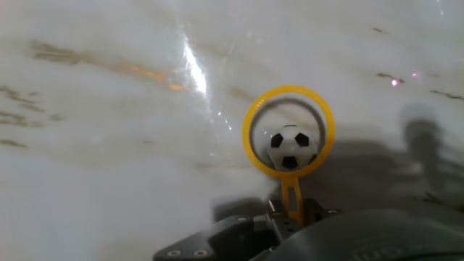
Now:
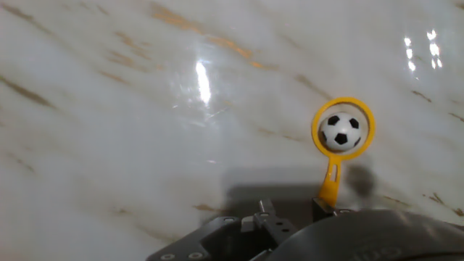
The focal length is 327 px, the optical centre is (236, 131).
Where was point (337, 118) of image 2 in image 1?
[281, 137]
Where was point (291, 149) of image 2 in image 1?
[238, 179]
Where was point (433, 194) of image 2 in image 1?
[426, 195]
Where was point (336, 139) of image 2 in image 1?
[283, 163]
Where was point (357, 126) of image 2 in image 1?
[306, 143]
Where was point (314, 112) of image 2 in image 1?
[257, 127]
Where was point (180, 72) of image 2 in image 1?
[81, 116]
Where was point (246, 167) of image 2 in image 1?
[188, 213]
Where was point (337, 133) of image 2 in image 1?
[283, 156]
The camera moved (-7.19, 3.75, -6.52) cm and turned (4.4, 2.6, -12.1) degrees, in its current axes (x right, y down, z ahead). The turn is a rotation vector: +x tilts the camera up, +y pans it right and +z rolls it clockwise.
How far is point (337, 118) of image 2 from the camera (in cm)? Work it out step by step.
In image 1: (281, 137)
Lens distortion: small
Corrected for the turn = (281, 137) rotated by (-4.4, -2.6, 12.1) degrees = (261, 170)
Parallax in x = 261 - 337 = -76 px
Pixels from centre = 261 - 236 = 25 px
Depth = (focal length · move right - pixels from centre · move ahead) / parallax = (327 · (-7.19) - 25 · (-6.52)) / (-76) = (-2351.13 - (-163)) / (-76) = -2188.13 / (-76) = 28.8 cm
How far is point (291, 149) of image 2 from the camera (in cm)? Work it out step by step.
In image 1: (238, 179)
Lens distortion: small
Corrected for the turn = (238, 179) rotated by (-4.4, -2.6, 12.1) degrees = (210, 203)
Parallax in x = 210 - 291 = -81 px
Pixels from centre = 210 - 236 = -26 px
Depth = (focal length · move right - pixels from centre · move ahead) / parallax = (327 · (-7.19) - (-26) · (-6.52)) / (-81) = (-2351.13 - 169.52) / (-81) = -2520.65 / (-81) = 31.1 cm
